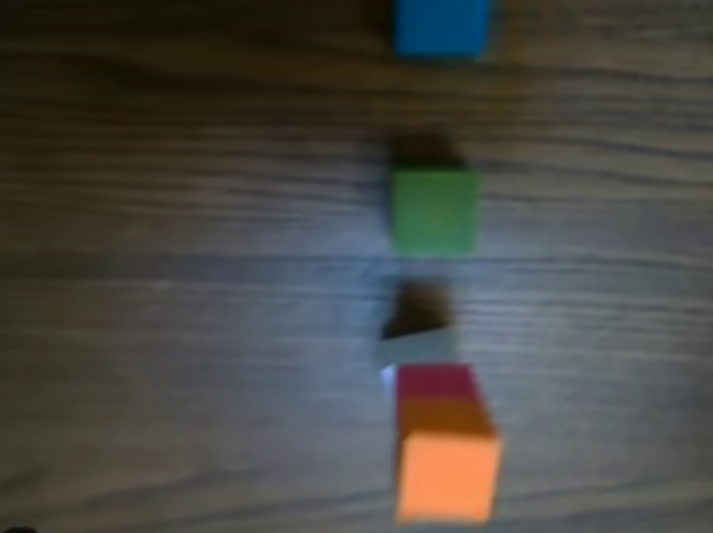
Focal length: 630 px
The estimated depth of the green cube at (435, 194) from the camera is 0.190 meters.
The real width of the green cube at (435, 194) is roughly 0.026 meters.
